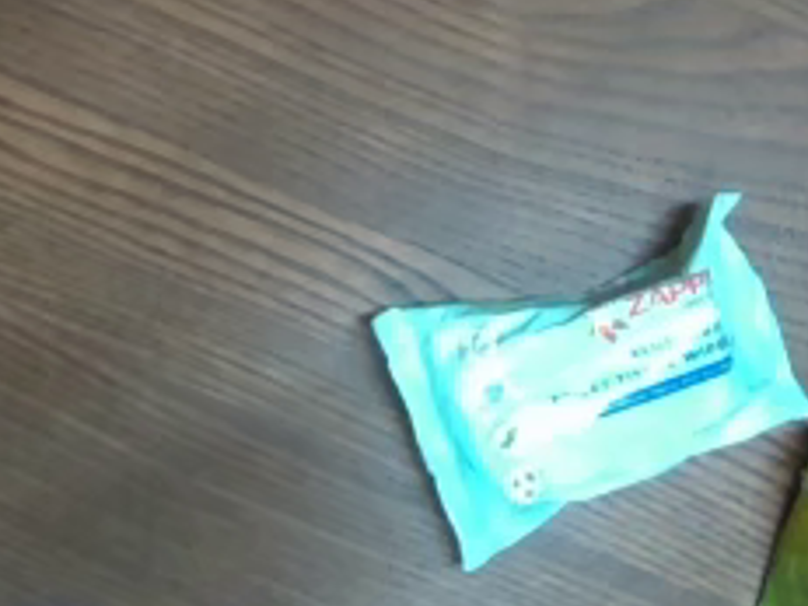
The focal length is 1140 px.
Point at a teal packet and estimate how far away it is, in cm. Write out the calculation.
Position in the image: (568, 394)
Endpoints: (420, 443), (770, 310)
Span in the image = √((770 − 420)² + (443 − 310)²) = 374 px
Actual span ≈ 12.3 cm
Distance = focal length × actual span ÷ span in the image = 1140 × 12.3 ÷ 374 = 37.5 cm
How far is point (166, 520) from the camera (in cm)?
36.6
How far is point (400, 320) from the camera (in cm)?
35.7
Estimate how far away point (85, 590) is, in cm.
36.3
